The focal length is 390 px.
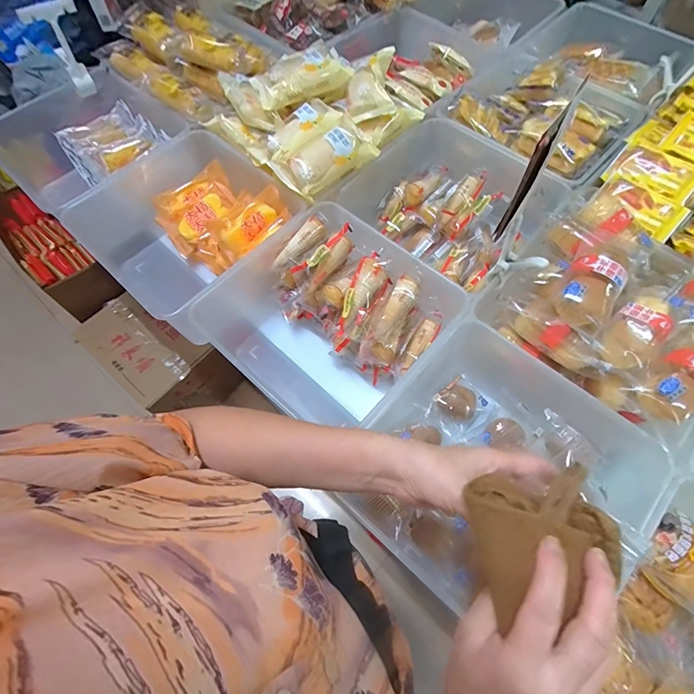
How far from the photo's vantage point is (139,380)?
1198 mm

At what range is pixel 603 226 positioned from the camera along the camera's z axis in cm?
58.7

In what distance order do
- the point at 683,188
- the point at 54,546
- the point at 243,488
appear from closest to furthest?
the point at 54,546 → the point at 243,488 → the point at 683,188

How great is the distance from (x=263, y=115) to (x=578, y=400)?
691mm

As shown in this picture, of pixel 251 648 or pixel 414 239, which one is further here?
pixel 414 239

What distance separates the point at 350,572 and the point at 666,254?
0.647 metres

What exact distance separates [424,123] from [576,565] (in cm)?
75.9

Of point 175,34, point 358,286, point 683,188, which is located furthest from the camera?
point 175,34

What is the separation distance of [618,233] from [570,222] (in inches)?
3.10

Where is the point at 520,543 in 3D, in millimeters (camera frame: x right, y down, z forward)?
(112, 127, 254)

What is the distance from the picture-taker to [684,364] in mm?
465

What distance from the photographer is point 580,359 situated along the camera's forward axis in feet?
1.671

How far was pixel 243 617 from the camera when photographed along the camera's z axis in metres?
0.232

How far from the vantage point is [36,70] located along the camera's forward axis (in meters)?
1.132

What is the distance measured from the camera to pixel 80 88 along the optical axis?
0.943 metres

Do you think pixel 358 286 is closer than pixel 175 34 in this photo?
Yes

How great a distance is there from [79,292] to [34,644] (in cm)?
128.1

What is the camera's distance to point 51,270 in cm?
119.3

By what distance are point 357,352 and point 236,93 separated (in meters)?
0.543

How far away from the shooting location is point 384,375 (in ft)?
2.167

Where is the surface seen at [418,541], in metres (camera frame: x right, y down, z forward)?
(0.096, 0.260, 0.526)

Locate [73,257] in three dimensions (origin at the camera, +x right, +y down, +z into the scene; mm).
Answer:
(-846, -277, 1213)

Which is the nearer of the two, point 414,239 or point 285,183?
point 285,183
